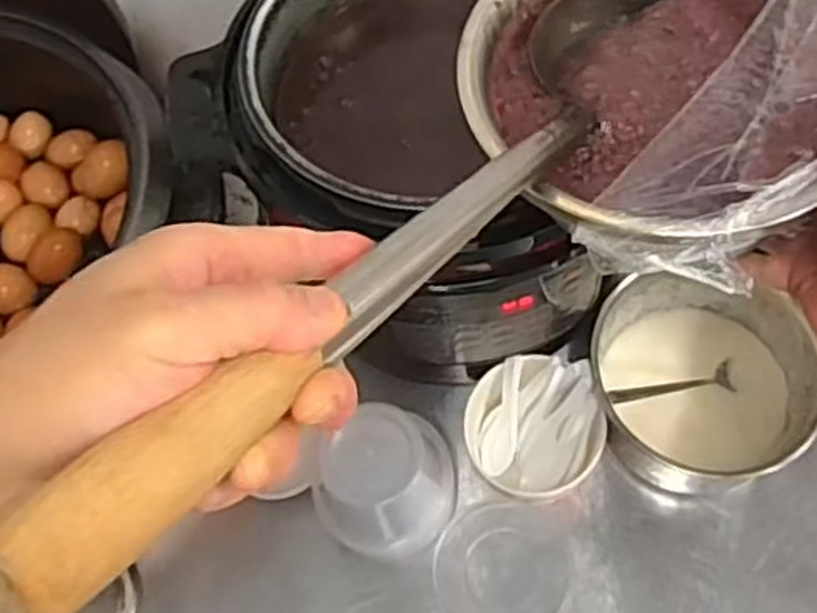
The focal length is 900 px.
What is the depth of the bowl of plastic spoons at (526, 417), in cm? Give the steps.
Edges: (535, 354), (535, 499)
Actual size ~ 12.4 cm
Size in pixels = 499 - 354 = 145 px
Distance = focal length * actual size / size in pixels = 900 * 12.4 / 145 = 77.0 cm
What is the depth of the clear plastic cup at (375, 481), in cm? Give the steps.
Edges: (384, 402), (384, 561)
Actual size ~ 12.9 cm
Size in pixels = 561 - 402 = 159 px
Distance = focal length * actual size / size in pixels = 900 * 12.9 / 159 = 73.0 cm
